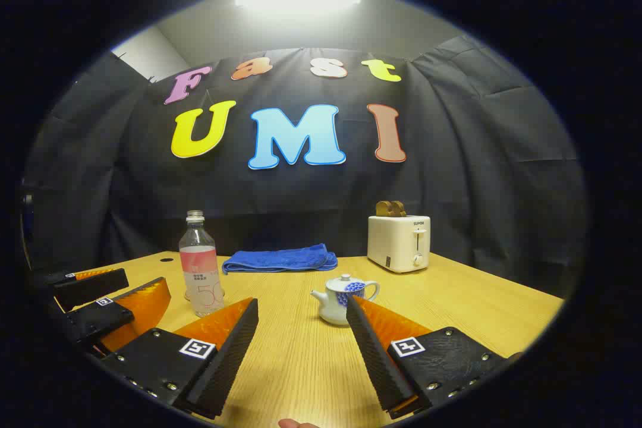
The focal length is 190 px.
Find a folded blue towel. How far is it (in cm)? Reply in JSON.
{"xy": [279, 260], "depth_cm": 57.5}
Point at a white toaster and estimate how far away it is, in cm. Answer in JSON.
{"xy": [399, 241], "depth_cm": 44.0}
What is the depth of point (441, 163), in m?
0.626
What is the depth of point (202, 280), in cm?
24.3
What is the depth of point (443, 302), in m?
0.245
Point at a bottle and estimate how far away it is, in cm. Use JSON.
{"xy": [200, 264], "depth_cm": 24.3}
